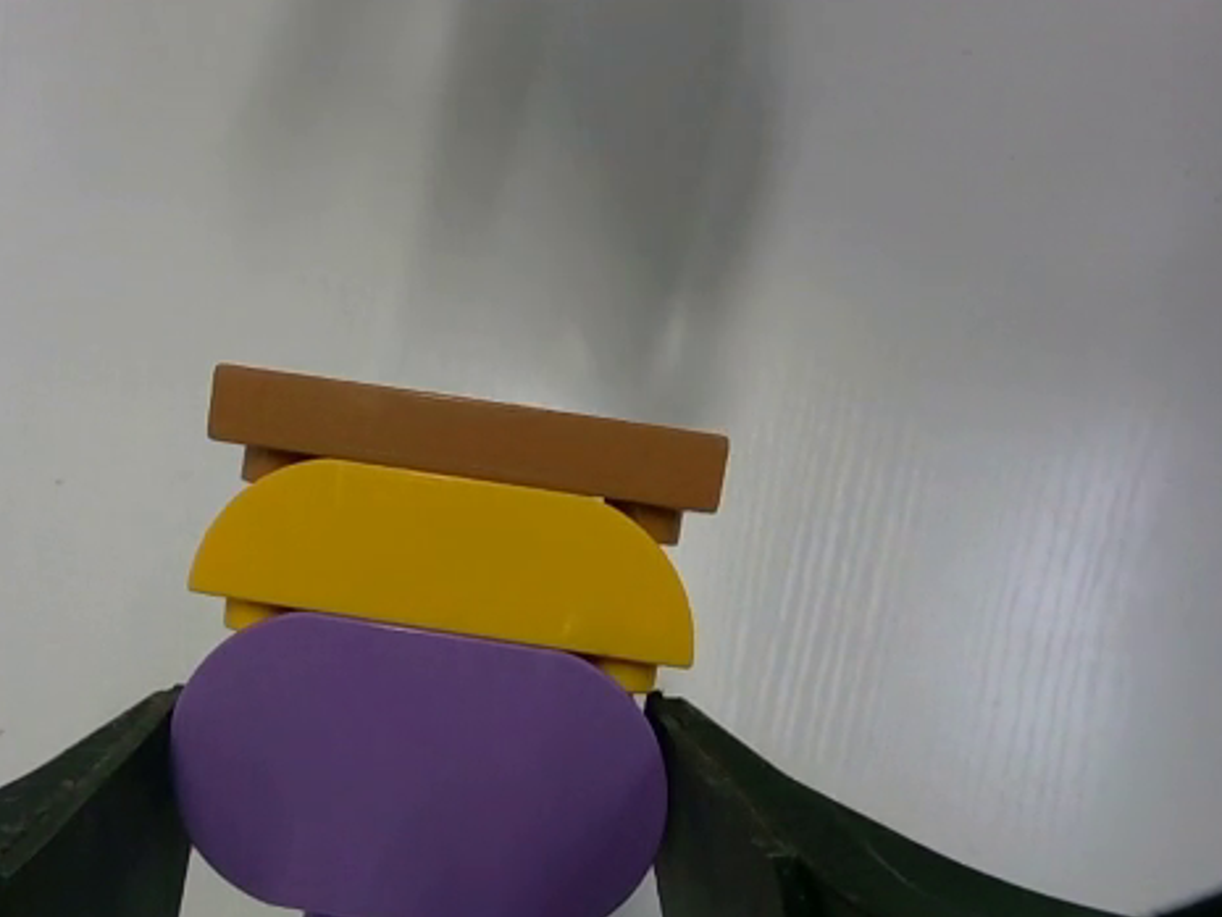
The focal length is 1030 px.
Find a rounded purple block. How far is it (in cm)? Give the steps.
Position in the image: (442, 786)
Endpoints: (174, 752), (662, 827)
Span in pixels = sqrt((662 - 174)**2 + (827 - 752)**2) = 494 px
Physical span ~ 6.0 cm
Distance from the camera = focal length * physical span / span in pixels = 1030 * 6.0 / 494 = 12.5 cm
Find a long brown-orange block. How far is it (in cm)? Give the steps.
Position in the image: (285, 413)
Endpoints: (212, 410), (721, 483)
Span in pixels = sqrt((721 - 212)**2 + (483 - 410)**2) = 514 px
Physical span ~ 6.2 cm
Distance from the camera = focal length * physical span / span in pixels = 1030 * 6.2 / 514 = 12.4 cm
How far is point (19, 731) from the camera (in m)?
0.315
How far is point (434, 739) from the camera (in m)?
0.123
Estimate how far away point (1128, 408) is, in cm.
29.4
